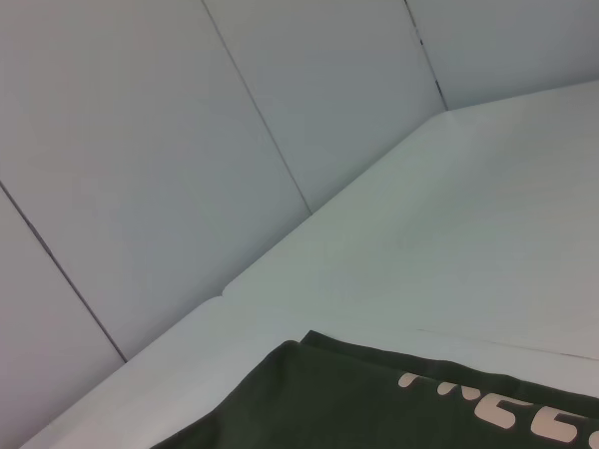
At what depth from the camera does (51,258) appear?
0.807 metres

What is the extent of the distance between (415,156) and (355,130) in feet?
0.409

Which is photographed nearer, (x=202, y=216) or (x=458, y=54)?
(x=202, y=216)

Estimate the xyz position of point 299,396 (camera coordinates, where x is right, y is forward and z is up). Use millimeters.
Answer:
(0, 567, -161)

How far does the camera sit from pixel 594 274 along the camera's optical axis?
0.526 metres

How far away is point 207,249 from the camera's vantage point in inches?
36.93

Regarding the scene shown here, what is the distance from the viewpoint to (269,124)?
38.97 inches

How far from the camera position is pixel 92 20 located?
0.818 metres

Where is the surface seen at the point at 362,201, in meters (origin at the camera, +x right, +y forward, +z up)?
(0.102, 0.970, 0.038)

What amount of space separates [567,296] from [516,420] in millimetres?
144

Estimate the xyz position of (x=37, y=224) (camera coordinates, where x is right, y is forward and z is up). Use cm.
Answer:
(-33.8, 79.5, -0.1)

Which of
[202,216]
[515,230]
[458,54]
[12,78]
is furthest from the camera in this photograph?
[458,54]

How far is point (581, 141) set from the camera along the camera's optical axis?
2.553 feet

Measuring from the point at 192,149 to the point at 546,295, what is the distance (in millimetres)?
565

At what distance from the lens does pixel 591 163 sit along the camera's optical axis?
71.3cm

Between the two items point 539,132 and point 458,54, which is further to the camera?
point 458,54

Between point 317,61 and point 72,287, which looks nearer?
point 72,287

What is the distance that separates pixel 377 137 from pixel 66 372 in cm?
65.8

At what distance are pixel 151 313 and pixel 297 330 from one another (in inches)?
11.47

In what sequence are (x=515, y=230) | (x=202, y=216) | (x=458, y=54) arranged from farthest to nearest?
1. (x=458, y=54)
2. (x=202, y=216)
3. (x=515, y=230)

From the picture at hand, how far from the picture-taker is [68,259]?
819 millimetres

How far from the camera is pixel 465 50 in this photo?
109.1 cm

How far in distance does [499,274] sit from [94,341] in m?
0.553
